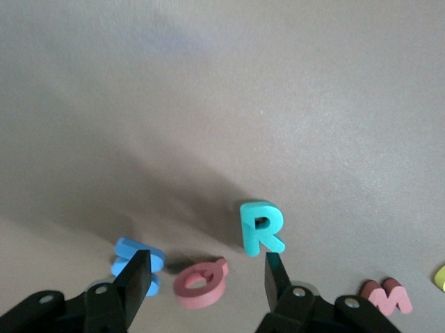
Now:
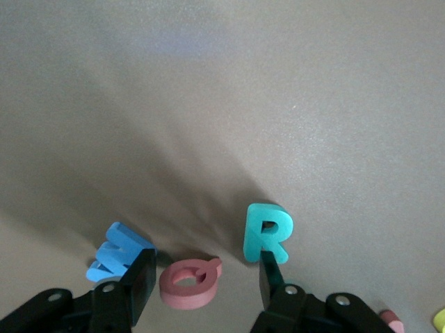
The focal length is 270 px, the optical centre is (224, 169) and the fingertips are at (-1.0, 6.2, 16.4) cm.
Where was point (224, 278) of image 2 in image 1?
[231, 275]
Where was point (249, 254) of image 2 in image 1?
[250, 250]
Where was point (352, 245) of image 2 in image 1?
[342, 225]
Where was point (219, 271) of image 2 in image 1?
[225, 269]
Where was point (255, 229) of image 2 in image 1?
[250, 227]
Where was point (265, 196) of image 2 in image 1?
[253, 195]
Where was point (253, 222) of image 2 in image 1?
[247, 220]
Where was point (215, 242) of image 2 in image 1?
[218, 243]
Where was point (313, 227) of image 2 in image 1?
[303, 215]
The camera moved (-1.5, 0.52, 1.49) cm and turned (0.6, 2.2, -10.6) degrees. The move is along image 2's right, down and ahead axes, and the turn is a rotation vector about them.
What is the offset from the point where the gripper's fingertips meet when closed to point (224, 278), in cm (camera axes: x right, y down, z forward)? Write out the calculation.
In image 1: (231, 275)
Lens distortion: small
With the camera's turn undone = (231, 275) rotated by (-0.6, -2.2, 10.6) degrees = (201, 277)
Shift in x = 201 − 224 = -23 px
Pixels from centre = 201 − 224 = -23 px
Depth = (focal length × move right − pixels from centre × move ahead) / shift = (270 × (-1.5) − (-23) × 1.49) / (-23) = (-405 − (-34.27)) / (-23) = -370.73 / (-23) = 16.1 cm
Right of the camera = (x − centre x) × depth / focal length = (224 − 224) × 16.1 / 270 = 0.0 cm
Down from the camera = (y − centre y) × depth / focal length = (278 − 169) × 16.1 / 270 = 6.5 cm
Offset = (right, down, depth) − fingertips = (0.0, 6.5, 16.1) − (-1.0, 6.2, 16.4) = (1.0, 0.3, -0.3) cm
Between the fingers? yes
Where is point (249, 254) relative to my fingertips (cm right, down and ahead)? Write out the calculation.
In image 1: (250, 250)
Lens distortion: small
With the camera's turn undone = (250, 250) rotated by (-0.6, -2.2, 10.6) degrees = (224, 255)
Shift in x = 224 − 249 = -25 px
Pixels from centre = 224 − 224 = 0 px
Depth = (focal length × move right − pixels from centre × move ahead) / shift = (270 × (-1.5) − 0 × 1.49) / (-25) = (-405 − 0) / (-25) = -405 / (-25) = 16.2 cm
Right of the camera = (x − centre x) × depth / focal length = (249 − 224) × 16.2 / 270 = 1.5 cm
Down from the camera = (y − centre y) × depth / focal length = (254 − 169) × 16.2 / 270 = 5.1 cm
Offset = (right, down, depth) − fingertips = (1.5, 5.1, 16.2) − (-1.0, 6.2, 16.4) = (2.5, -1.1, -0.2) cm
Between the fingers? maybe
